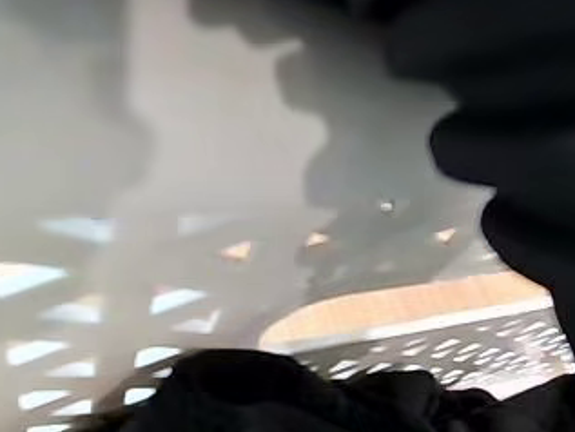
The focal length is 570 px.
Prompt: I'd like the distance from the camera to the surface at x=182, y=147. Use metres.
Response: 0.095m or so.

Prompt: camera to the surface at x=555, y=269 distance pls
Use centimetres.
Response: Looks like 6.8cm.

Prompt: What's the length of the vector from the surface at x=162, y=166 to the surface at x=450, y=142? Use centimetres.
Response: 4.7cm or so.

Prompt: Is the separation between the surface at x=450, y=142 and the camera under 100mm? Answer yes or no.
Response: yes

